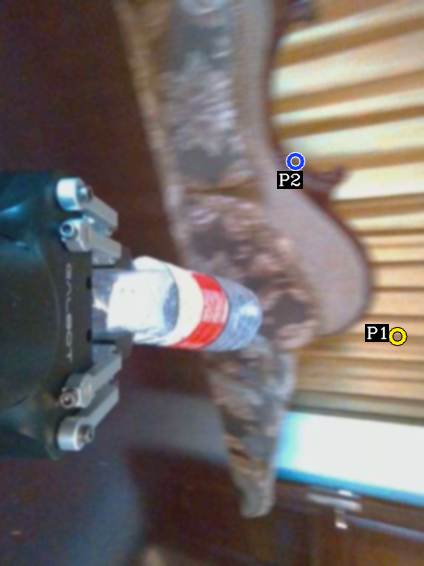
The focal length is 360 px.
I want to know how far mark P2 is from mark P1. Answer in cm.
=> 147cm.
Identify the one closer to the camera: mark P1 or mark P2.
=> Mark P2.
